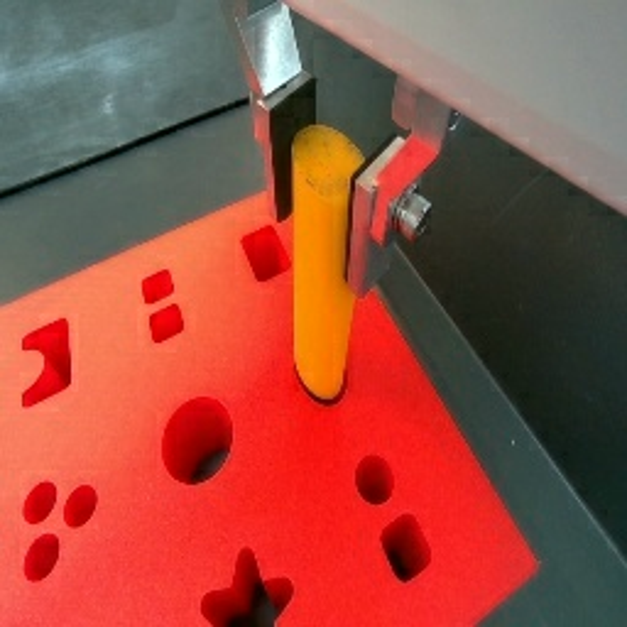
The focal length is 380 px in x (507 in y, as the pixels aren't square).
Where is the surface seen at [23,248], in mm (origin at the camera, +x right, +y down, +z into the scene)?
(-252, -43, 336)

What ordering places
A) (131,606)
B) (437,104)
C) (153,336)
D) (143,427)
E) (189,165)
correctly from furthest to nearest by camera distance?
(189,165) > (153,336) > (143,427) > (131,606) > (437,104)

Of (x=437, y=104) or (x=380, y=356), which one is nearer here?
(x=437, y=104)

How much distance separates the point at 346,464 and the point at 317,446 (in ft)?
0.051

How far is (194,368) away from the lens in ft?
0.689

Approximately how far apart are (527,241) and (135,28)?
0.404 m

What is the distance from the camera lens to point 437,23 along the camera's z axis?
0.067 m

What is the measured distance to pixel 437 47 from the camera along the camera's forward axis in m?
0.069

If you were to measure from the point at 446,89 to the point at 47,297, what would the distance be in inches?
10.04

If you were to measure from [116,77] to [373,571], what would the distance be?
419 millimetres

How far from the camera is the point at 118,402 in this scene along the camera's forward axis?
202mm

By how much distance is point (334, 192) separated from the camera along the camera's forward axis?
0.125m

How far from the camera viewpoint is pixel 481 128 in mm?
241

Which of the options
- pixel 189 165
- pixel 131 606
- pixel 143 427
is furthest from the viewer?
pixel 189 165

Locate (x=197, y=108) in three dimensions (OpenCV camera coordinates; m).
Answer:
(-0.119, -0.168, 0.415)

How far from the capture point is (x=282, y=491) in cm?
17.7

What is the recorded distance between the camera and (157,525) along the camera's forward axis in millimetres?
171

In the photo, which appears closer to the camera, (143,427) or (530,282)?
(143,427)

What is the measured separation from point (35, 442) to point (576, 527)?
0.955 feet

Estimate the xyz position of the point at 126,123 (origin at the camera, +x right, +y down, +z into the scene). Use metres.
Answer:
(-0.188, -0.149, 0.396)

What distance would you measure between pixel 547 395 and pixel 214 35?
41.2 cm

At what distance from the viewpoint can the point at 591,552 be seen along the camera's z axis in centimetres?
20.4

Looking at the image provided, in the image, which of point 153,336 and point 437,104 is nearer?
point 437,104
